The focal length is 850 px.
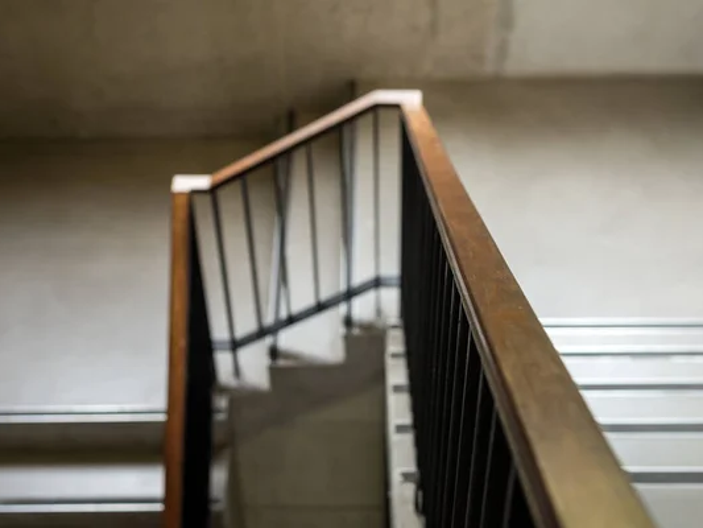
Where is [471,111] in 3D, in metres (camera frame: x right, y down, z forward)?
(0.60, -0.76, 4.28)

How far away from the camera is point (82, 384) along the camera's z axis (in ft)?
10.8

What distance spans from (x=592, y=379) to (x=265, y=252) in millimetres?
1857

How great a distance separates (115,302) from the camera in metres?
3.69

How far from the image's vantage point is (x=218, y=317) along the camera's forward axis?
3626 mm

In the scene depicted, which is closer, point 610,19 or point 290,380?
point 290,380

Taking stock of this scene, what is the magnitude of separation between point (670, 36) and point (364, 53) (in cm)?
155

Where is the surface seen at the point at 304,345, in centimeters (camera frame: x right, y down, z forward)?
(-18, 31, 328)

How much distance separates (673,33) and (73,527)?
11.8 ft

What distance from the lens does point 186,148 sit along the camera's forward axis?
15.0ft

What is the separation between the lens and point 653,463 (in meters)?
2.17

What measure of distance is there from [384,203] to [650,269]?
1118mm

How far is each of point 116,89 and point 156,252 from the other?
107 cm

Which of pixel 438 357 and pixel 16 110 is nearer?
pixel 438 357

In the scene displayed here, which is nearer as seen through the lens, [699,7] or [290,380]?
[290,380]

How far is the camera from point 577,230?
3.57 m

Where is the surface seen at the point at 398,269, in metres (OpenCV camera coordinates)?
(0.18, 0.02, 3.31)

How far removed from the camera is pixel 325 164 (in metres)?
4.21

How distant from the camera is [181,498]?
89.0 inches

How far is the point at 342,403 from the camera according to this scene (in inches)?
129

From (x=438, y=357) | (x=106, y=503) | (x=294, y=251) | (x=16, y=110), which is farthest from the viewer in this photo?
(x=16, y=110)

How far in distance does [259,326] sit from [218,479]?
572mm

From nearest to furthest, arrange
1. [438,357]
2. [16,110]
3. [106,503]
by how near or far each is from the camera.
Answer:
[438,357], [106,503], [16,110]
